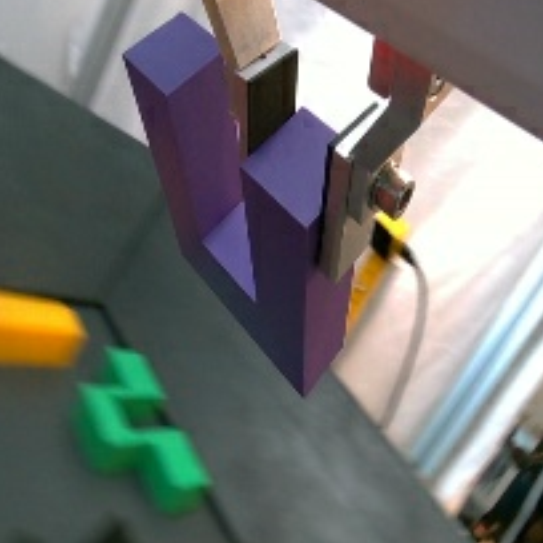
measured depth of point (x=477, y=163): 0.595 m.
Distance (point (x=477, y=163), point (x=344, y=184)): 0.564 m.
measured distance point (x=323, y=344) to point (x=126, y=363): 0.375 m.
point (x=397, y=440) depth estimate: 0.584 m.
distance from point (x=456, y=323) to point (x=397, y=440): 0.149 m.
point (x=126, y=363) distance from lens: 0.493 m.
